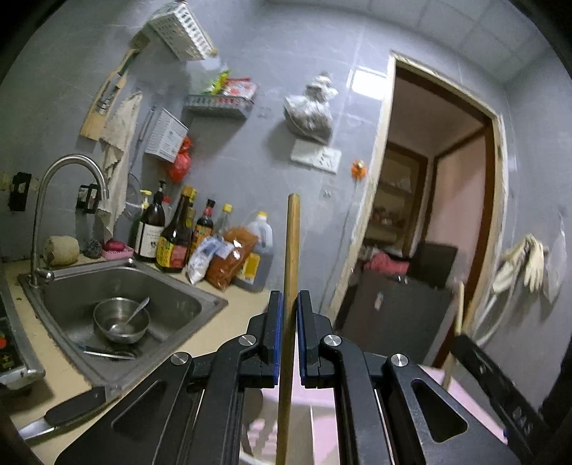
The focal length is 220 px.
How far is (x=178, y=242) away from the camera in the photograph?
589 millimetres

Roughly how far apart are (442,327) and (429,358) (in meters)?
0.220

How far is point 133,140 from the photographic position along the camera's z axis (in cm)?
51.2

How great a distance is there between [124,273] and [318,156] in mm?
741

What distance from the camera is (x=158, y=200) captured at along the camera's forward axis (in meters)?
0.606

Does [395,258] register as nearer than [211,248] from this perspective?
No

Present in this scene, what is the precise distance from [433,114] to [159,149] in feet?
6.975

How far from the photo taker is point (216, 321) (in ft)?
1.409

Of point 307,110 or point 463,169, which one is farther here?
point 463,169

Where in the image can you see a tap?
(39, 205)

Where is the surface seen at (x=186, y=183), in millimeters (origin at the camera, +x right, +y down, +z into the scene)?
(-402, -230, 791)

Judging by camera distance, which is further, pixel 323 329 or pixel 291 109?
pixel 291 109

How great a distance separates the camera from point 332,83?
724 millimetres

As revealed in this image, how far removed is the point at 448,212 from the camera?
1.387 metres

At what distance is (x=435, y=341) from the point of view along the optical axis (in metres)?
1.071

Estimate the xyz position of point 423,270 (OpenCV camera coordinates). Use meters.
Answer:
(0.995, 0.212, 1.379)

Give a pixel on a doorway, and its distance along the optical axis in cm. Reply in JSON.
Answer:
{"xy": [440, 215], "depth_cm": 152.1}

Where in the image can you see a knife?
(68, 411)

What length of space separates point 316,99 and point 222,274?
2.223ft

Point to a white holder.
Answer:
(300,429)

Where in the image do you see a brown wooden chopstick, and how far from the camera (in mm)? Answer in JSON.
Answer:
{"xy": [291, 250], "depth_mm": 142}

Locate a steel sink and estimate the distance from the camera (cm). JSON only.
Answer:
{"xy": [172, 297], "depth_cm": 52.2}

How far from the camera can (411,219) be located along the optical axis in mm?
1889
